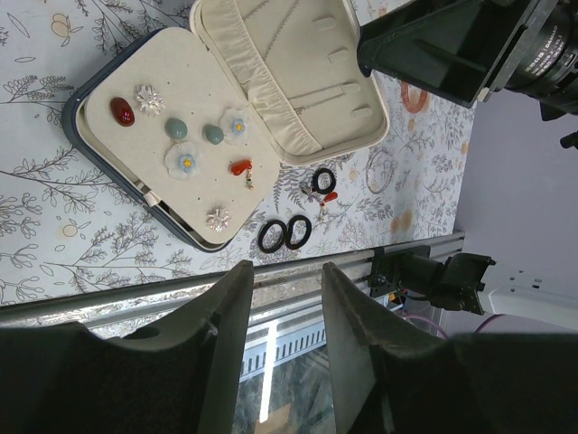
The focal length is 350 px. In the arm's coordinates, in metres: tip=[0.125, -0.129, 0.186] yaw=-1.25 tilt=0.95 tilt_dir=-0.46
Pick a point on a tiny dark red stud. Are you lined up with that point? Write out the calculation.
Tiny dark red stud: pixel (123, 113)
Going straight down, the gripper lands at: (123, 203)
Gap right in the picture ≈ -0.007 m
Gap up in the picture ≈ 0.065 m
Picture right, in the arm's axes = (cos(yaw), sin(yaw)) = (cos(-1.25), sin(-1.25)) = (0.315, -0.949)
Picture up, in the arm's axes = (-sin(yaw), cos(yaw)) = (0.949, 0.315)
Move = gap right × picture right + gap up × picture up = -0.007 × (0.315, -0.949) + 0.065 × (0.949, 0.315) = (0.059, 0.027) m
Goal = tip + move = (0.125, -0.129) + (0.059, 0.027) = (0.184, -0.102) m
Distance to move = √(0.059² + 0.027²) = 0.065 m
Lined up (within 0.02 m)? 0.065 ≥ 0.02, so no
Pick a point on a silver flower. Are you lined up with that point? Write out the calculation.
Silver flower: pixel (149, 99)
Going straight down, the gripper lands at: (123, 203)
Gap right in the picture ≈ 0.014 m
Gap up in the picture ≈ 0.076 m
Picture right, in the arm's axes = (cos(yaw), sin(yaw)) = (cos(-1.25), sin(-1.25)) = (0.315, -0.949)
Picture up, in the arm's axes = (-sin(yaw), cos(yaw)) = (0.949, 0.315)
Move = gap right × picture right + gap up × picture up = 0.014 × (0.315, -0.949) + 0.076 × (0.949, 0.315) = (0.077, 0.011) m
Goal = tip + move = (0.125, -0.129) + (0.077, 0.011) = (0.202, -0.118) m
Distance to move = √(0.077² + 0.011²) = 0.078 m
Lined up (within 0.02 m)? 0.078 ≥ 0.02, so no
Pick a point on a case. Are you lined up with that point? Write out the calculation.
Case: pixel (275, 61)
Going straight down, the gripper lands at: (123, 203)
Gap right in the picture ≈ 0.102 m
Gap up in the picture ≈ 0.107 m
Picture right, in the arm's axes = (cos(yaw), sin(yaw)) = (cos(-1.25), sin(-1.25)) = (0.315, -0.949)
Picture up, in the arm's axes = (-sin(yaw), cos(yaw)) = (0.949, 0.315)
Move = gap right × picture right + gap up × picture up = 0.102 × (0.315, -0.949) + 0.107 × (0.949, 0.315) = (0.134, -0.063) m
Goal = tip + move = (0.125, -0.129) + (0.134, -0.063) = (0.259, -0.192) m
Distance to move = √(0.134² + (-0.063)²) = 0.148 m
Lined up (within 0.02 m)? 0.148 ≥ 0.02, so no
